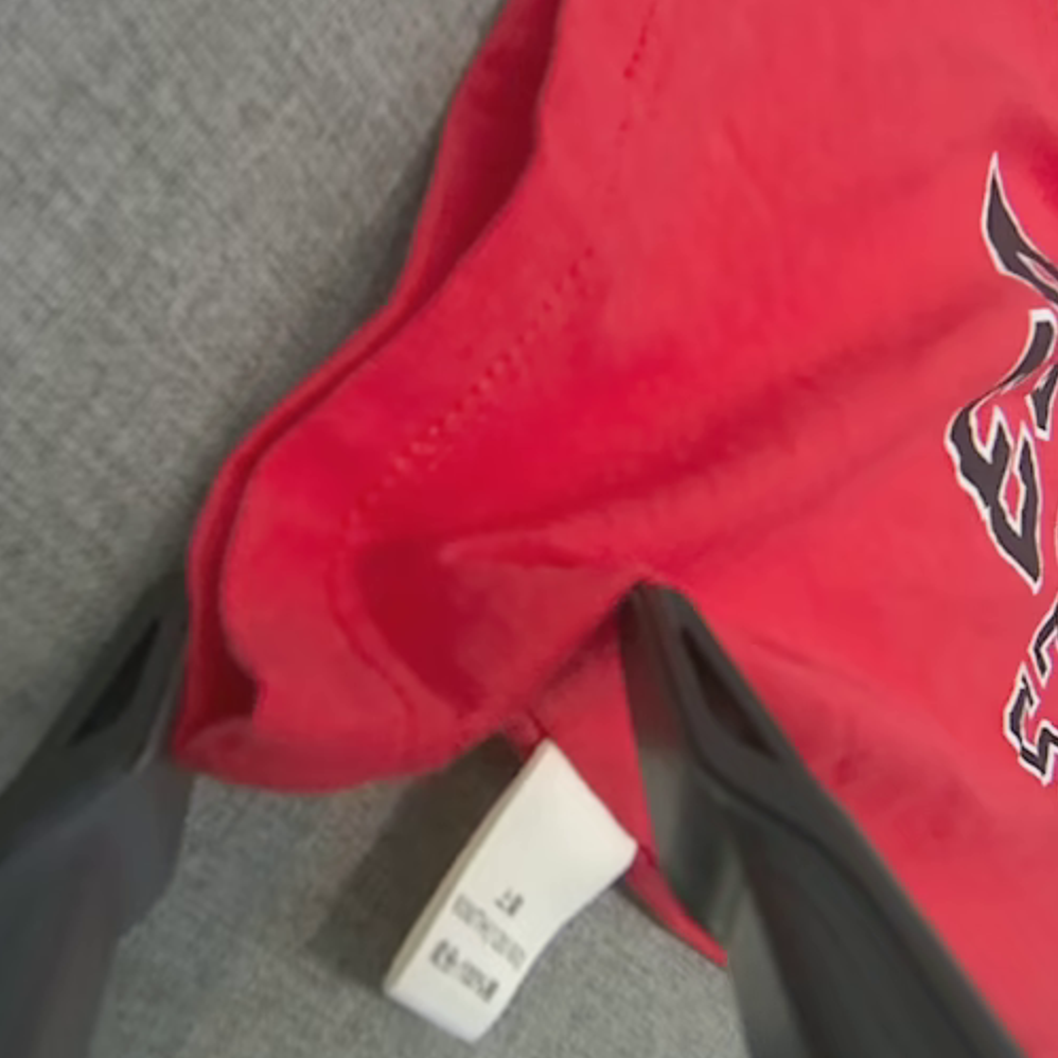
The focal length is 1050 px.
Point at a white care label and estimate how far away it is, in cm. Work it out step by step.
Location: (509, 893)
Edge pixels: (415, 1015), (593, 793)
Span in pixels = sqrt((593 - 415)^2 + (1015 - 793)^2) = 285 px
True span ≈ 3.5 cm
Distance from the camera = focal length * true span / span in pixels = 1050 * 3.5 / 285 = 12.9 cm
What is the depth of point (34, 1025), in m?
0.068
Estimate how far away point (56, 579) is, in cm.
8.7
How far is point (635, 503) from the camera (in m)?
0.132
